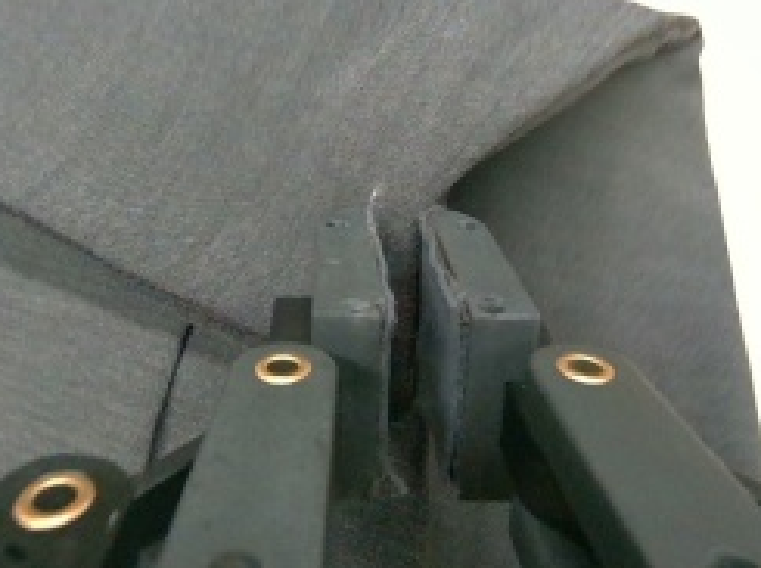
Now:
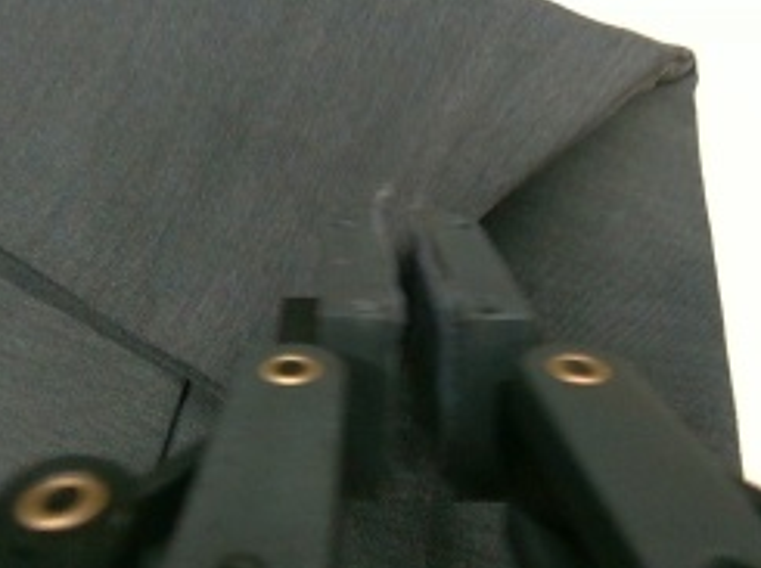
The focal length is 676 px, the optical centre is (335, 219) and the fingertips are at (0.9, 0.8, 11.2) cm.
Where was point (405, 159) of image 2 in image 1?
[402, 122]
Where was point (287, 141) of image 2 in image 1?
[299, 102]
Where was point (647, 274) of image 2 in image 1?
[652, 232]
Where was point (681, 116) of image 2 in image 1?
[686, 80]
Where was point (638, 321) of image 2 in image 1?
[642, 281]
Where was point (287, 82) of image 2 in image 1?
[298, 48]
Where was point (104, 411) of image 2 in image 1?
[111, 356]
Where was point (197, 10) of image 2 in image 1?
out of view
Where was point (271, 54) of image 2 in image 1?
[282, 23]
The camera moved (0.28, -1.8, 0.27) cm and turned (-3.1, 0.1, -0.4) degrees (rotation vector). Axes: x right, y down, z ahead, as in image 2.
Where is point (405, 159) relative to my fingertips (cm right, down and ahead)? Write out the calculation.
Match in image 1: (402, 122)
Lens distortion: small
Corrected for the turn = (402, 122) rotated by (3.1, -0.1, 0.4) degrees = (402, 85)
Parallax in y = 85 - 159 = -74 px
Pixels from centre = 85 - 219 = -134 px
Depth = (focal length * move down - pixels from centre * move ahead) / parallax = (676 * (-1.8) - (-134) * 0.27) / (-74) = (-1216.8 - (-36.18)) / (-74) = -1180.62 / (-74) = 16.0 cm
Right of the camera = (x - centre x) * depth / focal length = (405 - 335) * 16.0 / 676 = 1.7 cm
Down from the camera = (y - centre y) * depth / focal length = (159 - 219) * 16.0 / 676 = -1.4 cm
From the fingertips = (right, down, depth) - fingertips = (1.7, -1.4, 16.0) - (0.9, 0.8, 11.2) = (0.8, -2.2, 4.8) cm
Is that point where the fingertips would close? no
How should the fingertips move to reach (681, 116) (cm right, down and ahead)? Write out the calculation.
Match in image 1: (686, 80)
Lens distortion: small
Corrected for the turn = (686, 80) rotated by (3.1, -0.1, 0.4) degrees = (690, 44)
Parallax in y = 44 - 116 = -72 px
Pixels from centre = 44 - 219 = -175 px
Depth = (focal length * move down - pixels from centre * move ahead) / parallax = (676 * (-1.8) - (-175) * 0.27) / (-72) = (-1216.8 - (-47.25)) / (-72) = -1169.55 / (-72) = 16.2 cm
Right of the camera = (x - centre x) * depth / focal length = (681 - 335) * 16.2 / 676 = 8.3 cm
Down from the camera = (y - centre y) * depth / focal length = (116 - 219) * 16.2 / 676 = -2.5 cm
From the fingertips = (right, down, depth) - fingertips = (8.3, -2.5, 16.2) - (0.9, 0.8, 11.2) = (7.4, -3.3, 5.0) cm
Is that point where the fingertips would close? no
